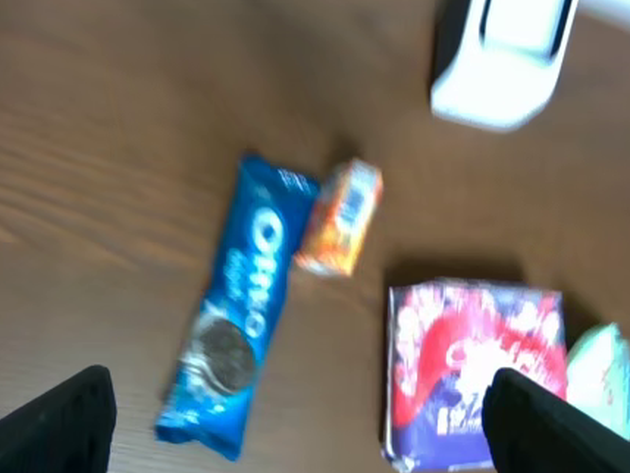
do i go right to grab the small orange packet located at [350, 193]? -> yes
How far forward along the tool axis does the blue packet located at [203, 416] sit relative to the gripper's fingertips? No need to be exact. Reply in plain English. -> In the pointing direction, the distance still to close between the jaws and the blue packet located at [203, 416] is 15 cm.
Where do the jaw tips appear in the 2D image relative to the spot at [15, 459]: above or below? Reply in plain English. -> The jaw tips appear above the spot at [15, 459] in the 2D image.
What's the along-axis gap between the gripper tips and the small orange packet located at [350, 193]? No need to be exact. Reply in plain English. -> In the pointing direction, the distance still to close between the jaws and the small orange packet located at [350, 193] is 23 cm.
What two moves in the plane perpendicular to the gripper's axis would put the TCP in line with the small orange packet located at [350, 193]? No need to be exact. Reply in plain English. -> The alignment correction needed for the small orange packet located at [350, 193] in gripper coordinates is 4 cm right and 5 cm down.
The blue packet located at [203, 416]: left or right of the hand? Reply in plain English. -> The lateral correction needed for the blue packet located at [203, 416] is to the left.
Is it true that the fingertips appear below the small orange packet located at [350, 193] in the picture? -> Yes.
